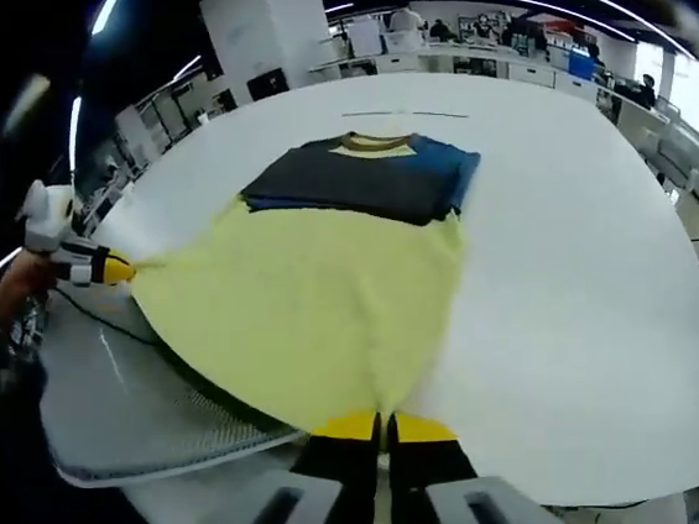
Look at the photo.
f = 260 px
Estimate the distance between the camera and the garment near (368,178). [metres] Roughly is fine. Tell me briefly.
=> The depth is 0.32 m.
Which has the lower depth value, the spot at (573,373) or the spot at (559,137)? Tell me briefly.
=> The spot at (573,373) is closest.
Depth check: which is nearer the camera, the counter near (578,270) or the spot at (510,401)? Tell me briefly.
=> The spot at (510,401), it seems.
what depth is the cloth near (307,308) at
[metres] Roughly is fine. Tell me briefly.
=> Maybe 0.20 m.
The cloth near (307,308) is how far from the garment near (368,178) in metres? Roughly is fine. Tell me briefly.
=> approx 0.19 m
In terms of distance to the camera, which is greater: the spot at (264,292) or the spot at (212,140)? Tell me briefly.
=> The spot at (212,140) is further away.
Say the depth of the spot at (526,325). [metres] Roughly is fine. Tell me briefly.
=> I'd say 0.16 m.
